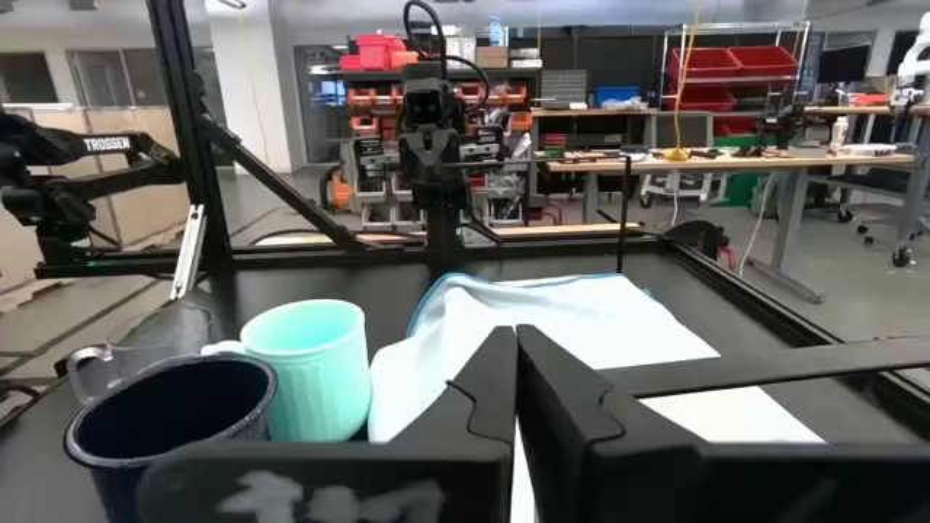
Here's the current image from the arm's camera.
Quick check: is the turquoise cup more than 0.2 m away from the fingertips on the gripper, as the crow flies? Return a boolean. true
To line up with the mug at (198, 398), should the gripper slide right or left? left
